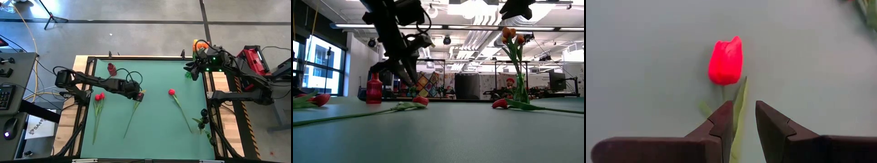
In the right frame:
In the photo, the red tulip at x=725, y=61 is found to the left of the gripper.
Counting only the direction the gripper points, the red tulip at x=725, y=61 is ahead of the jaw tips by 3.3 cm.
